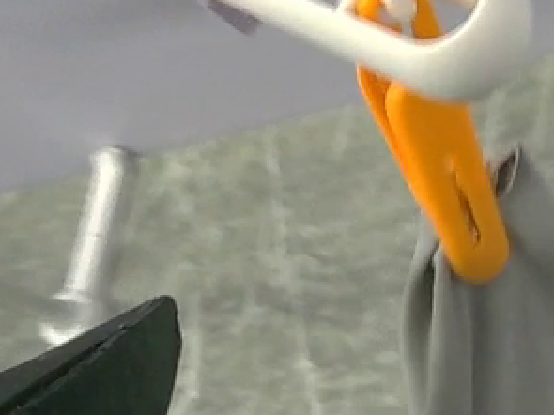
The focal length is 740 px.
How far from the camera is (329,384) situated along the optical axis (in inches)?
23.88

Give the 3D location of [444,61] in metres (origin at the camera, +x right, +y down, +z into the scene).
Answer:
(0.031, -0.027, 0.135)

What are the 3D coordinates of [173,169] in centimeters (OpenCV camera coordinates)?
(-10.6, -3.9, 80.3)

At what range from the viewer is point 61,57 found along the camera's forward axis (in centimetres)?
70.5

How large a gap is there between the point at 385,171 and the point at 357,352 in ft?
0.546

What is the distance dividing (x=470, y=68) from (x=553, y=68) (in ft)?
1.764

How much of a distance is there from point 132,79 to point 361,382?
0.354 metres

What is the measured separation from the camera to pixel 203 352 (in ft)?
2.245

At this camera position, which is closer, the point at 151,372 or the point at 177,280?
the point at 151,372

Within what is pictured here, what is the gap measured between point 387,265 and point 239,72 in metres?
0.228

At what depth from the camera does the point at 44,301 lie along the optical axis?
0.717 m

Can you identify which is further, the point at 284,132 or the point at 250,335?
the point at 284,132

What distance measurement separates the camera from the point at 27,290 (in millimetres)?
703

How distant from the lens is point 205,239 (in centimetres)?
74.0

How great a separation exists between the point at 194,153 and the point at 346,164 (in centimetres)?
18.4

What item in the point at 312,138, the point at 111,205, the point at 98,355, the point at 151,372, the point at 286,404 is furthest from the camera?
the point at 111,205

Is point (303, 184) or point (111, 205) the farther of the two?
point (111, 205)

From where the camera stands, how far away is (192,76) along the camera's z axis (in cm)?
70.8

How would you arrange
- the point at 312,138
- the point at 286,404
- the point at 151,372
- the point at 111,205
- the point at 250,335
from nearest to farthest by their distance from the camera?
1. the point at 151,372
2. the point at 286,404
3. the point at 250,335
4. the point at 312,138
5. the point at 111,205

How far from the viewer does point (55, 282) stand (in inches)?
32.30

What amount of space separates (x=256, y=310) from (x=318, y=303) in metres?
0.062

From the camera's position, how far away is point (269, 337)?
656mm

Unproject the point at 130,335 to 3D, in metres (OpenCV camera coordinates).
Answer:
(-0.025, 0.022, 0.131)
